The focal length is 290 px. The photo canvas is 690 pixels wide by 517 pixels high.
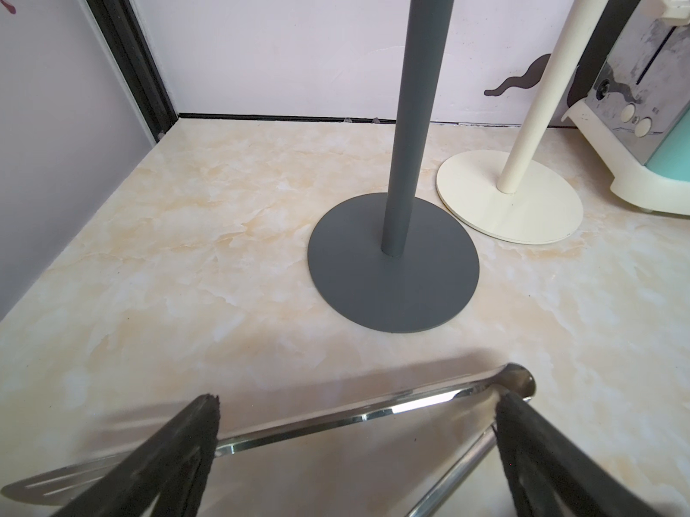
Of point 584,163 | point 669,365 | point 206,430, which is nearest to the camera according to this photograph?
point 206,430

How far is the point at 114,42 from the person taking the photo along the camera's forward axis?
12.88 inches

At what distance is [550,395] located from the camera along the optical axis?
170mm

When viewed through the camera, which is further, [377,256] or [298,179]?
[298,179]

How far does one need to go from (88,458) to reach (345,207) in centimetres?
22.3

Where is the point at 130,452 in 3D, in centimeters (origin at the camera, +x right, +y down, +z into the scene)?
(-4.7, 4.0, 6.6)

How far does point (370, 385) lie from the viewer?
0.174m

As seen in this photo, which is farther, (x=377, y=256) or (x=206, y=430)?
(x=377, y=256)

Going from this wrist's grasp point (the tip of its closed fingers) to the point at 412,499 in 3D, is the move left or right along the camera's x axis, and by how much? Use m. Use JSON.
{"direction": "right", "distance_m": 0.030}

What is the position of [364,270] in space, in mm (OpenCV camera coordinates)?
(15, 8, 223)

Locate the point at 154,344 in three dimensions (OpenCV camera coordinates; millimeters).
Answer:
(-121, 51, 188)

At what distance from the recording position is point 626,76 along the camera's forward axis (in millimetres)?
277

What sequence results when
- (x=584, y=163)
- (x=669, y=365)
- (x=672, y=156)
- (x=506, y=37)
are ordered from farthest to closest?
(x=506, y=37)
(x=584, y=163)
(x=672, y=156)
(x=669, y=365)

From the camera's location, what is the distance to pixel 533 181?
0.956ft

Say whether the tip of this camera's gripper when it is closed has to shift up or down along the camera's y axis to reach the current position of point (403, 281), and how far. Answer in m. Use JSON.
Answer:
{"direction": "up", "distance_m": 0.031}

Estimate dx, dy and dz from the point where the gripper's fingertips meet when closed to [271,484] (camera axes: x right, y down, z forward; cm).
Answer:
(-3.9, 5.6, 4.9)

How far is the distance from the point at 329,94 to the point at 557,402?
1.296ft

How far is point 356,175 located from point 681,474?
0.292m

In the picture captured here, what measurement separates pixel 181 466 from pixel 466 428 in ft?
0.461

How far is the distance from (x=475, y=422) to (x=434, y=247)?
0.121 m

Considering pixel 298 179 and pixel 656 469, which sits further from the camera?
pixel 298 179

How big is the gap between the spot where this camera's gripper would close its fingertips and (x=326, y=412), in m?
0.077

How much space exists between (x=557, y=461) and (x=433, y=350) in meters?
0.118

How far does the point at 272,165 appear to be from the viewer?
31.0 cm

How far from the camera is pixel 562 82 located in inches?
8.10

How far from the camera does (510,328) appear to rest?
7.74 inches

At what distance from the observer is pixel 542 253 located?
23.8 cm
